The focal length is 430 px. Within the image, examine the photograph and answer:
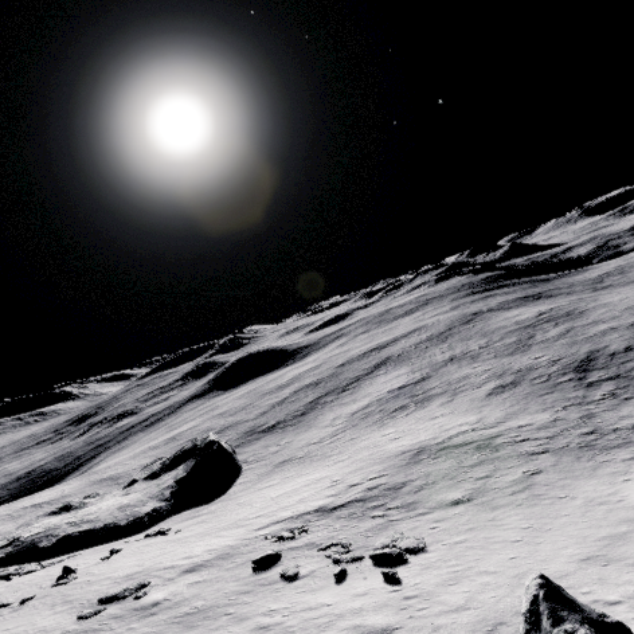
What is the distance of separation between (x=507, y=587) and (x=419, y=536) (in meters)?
5.62

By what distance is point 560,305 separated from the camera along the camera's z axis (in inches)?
2749

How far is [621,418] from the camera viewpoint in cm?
2554

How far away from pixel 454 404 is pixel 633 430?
713 inches

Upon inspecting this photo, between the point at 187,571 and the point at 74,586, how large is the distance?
6384 millimetres

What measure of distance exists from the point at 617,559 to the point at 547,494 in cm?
640

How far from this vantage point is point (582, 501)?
16.7m

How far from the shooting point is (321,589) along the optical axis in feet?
47.9

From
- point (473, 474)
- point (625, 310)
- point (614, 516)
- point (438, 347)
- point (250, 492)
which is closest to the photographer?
point (614, 516)

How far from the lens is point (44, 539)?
3639 cm

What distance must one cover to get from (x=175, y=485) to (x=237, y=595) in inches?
1227

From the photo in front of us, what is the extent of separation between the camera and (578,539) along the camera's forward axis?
13764 millimetres

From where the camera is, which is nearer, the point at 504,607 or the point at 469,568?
the point at 504,607

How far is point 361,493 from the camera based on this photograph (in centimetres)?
2506

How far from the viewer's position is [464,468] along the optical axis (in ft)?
78.9

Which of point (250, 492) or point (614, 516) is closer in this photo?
point (614, 516)

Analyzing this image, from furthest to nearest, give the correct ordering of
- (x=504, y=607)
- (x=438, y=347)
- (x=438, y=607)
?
(x=438, y=347) > (x=438, y=607) > (x=504, y=607)

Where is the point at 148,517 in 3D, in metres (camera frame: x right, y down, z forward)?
(-14.22, 17.32, 37.32)

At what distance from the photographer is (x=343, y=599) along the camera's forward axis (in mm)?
13389

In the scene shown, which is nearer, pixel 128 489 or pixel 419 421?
pixel 419 421

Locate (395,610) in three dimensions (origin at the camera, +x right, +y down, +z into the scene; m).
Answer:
(2.29, 8.46, 11.94)

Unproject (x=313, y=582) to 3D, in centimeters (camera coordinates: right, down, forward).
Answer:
(-7, 966, 1530)

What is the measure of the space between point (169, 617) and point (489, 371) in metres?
40.9
